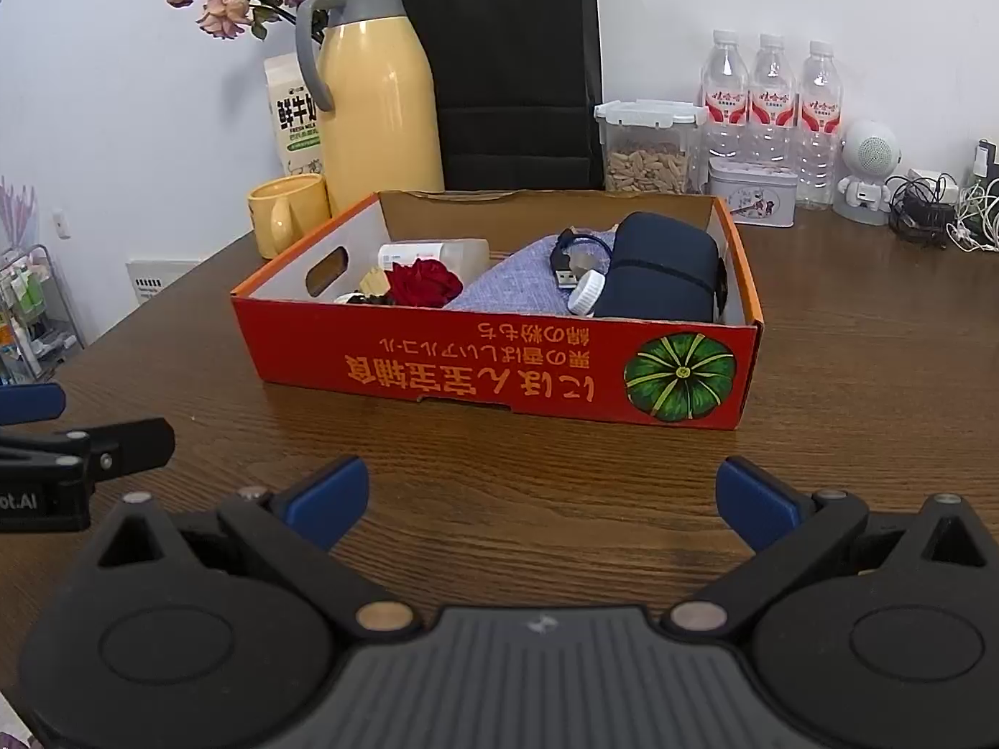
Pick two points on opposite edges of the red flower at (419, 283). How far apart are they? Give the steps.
Actual size ~ 4.8 cm
Opposite edges: (389, 283), (461, 283)
Size in the image = 461 - 389 = 72 px
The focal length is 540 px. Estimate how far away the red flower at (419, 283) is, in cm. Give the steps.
Depth = focal length * actual size / size in the image = 540 * 4.8 / 72 = 36.0 cm
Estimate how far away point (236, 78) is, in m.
0.779
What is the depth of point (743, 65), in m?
0.591
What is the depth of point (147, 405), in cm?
32.8
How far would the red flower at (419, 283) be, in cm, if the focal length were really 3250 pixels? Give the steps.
Depth = focal length * actual size / size in the image = 3250 * 4.8 / 72 = 216.7 cm
